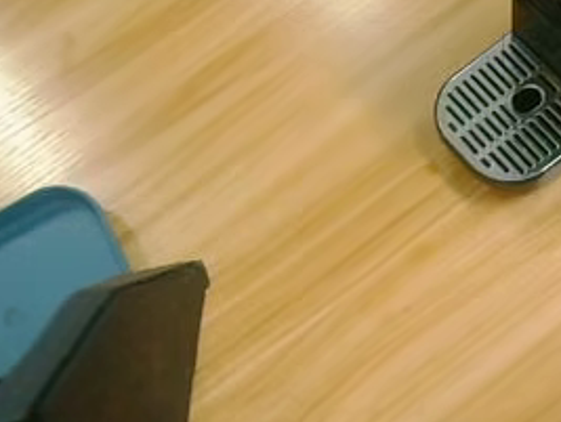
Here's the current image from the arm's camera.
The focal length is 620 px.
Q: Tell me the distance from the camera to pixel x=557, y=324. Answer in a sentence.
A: It's about 31.8 centimeters away.
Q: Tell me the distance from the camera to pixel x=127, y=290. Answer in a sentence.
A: It's about 10.2 centimeters away.
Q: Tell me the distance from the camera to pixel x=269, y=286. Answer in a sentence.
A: It's about 38.4 centimeters away.
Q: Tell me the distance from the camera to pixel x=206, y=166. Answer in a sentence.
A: It's about 43.0 centimeters away.
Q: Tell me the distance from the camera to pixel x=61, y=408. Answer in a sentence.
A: It's about 8.3 centimeters away.
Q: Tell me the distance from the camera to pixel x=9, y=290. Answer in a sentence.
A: It's about 43.3 centimeters away.
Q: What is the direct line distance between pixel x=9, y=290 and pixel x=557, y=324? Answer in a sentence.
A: They're about 33.1 centimeters apart.
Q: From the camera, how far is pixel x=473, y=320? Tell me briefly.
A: About 33.5 centimeters.
